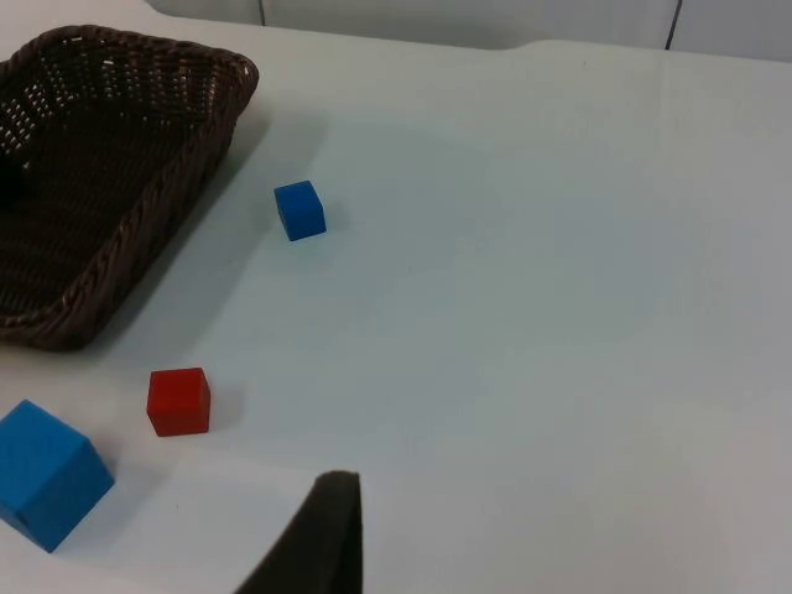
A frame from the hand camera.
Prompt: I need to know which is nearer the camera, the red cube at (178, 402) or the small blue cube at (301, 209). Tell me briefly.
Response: The red cube, by the look of it.

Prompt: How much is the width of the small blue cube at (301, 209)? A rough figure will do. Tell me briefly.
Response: Probably around 3 centimetres.

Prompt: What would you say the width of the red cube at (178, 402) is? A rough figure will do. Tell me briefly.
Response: I'd put it at 4 centimetres.

